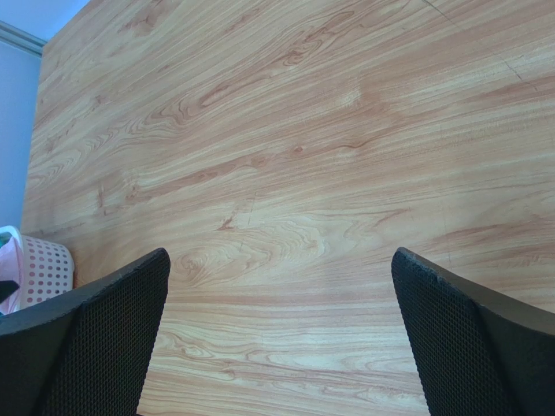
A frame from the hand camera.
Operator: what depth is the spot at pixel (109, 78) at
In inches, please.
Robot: 24.3
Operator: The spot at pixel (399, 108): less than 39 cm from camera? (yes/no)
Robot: yes
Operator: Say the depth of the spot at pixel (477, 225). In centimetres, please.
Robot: 24.4
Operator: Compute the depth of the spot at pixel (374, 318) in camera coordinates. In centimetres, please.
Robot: 27.8
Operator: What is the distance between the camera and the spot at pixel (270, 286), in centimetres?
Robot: 34.4
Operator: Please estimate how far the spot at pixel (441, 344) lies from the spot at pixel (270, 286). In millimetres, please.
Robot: 251
